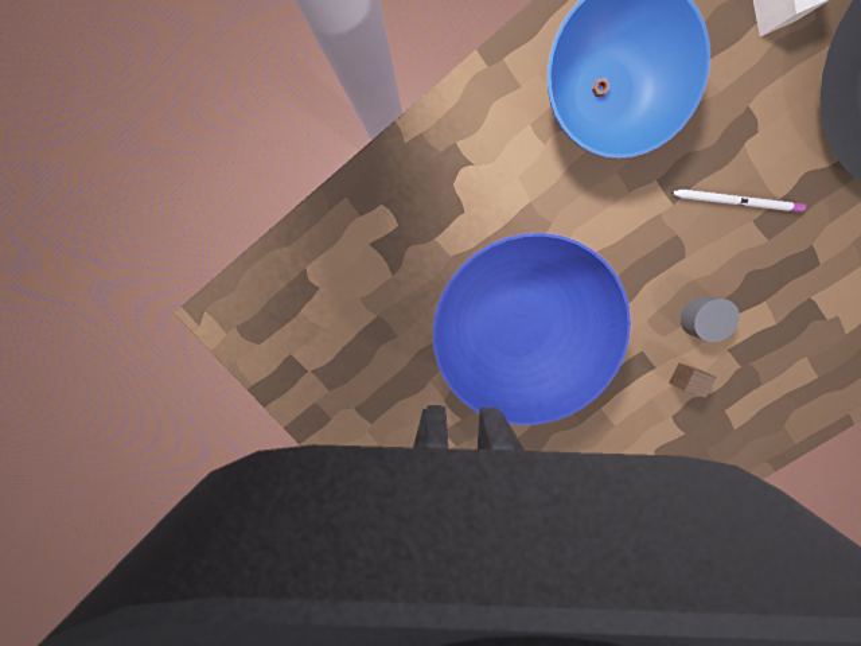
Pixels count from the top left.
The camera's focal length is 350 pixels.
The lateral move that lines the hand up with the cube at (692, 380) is 27.8 cm right.
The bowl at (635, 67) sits 41.5 cm from the gripper's fingertips.
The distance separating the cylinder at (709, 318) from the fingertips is 39.9 cm.
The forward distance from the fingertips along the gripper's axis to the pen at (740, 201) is 29.0 cm.
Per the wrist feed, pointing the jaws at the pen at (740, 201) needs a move up.
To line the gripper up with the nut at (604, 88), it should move 15.8 cm right and 20.6 cm up.
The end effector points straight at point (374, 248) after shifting 7.4 cm left and 5.3 cm up.
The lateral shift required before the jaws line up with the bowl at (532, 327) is 10.3 cm right.
